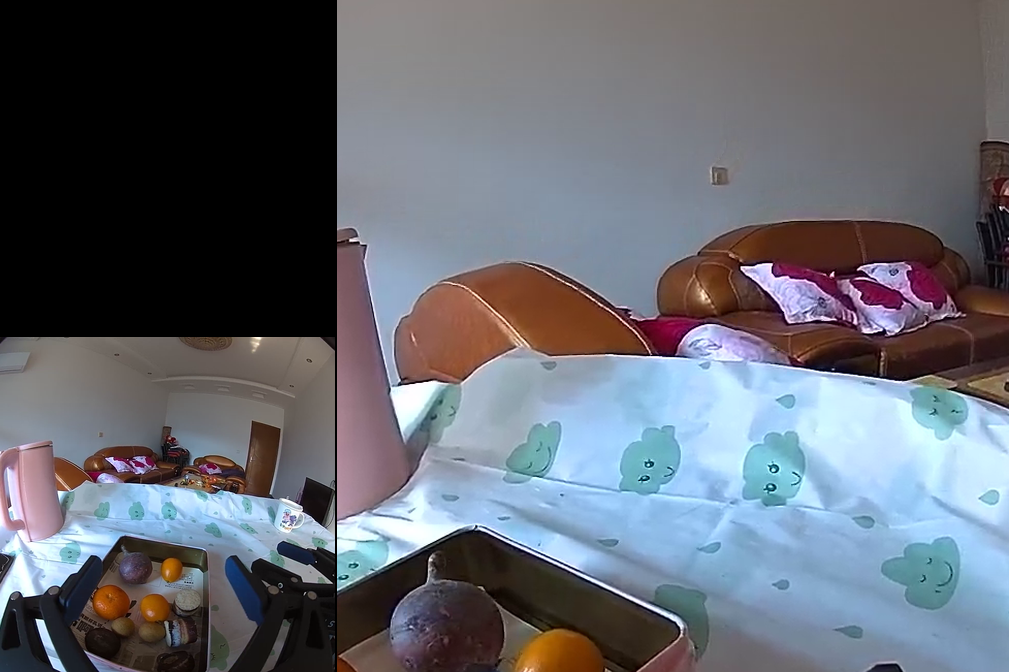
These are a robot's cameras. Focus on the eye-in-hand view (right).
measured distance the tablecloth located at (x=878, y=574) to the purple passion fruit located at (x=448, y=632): 22.3 centimetres
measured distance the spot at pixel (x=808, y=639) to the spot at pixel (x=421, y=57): 261.4 centimetres
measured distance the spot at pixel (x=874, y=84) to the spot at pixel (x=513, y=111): 224.0 centimetres
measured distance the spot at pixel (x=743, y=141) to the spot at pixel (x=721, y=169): 20.6 centimetres
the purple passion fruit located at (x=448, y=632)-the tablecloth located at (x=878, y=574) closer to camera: The purple passion fruit
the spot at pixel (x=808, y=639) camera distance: 26.2 centimetres
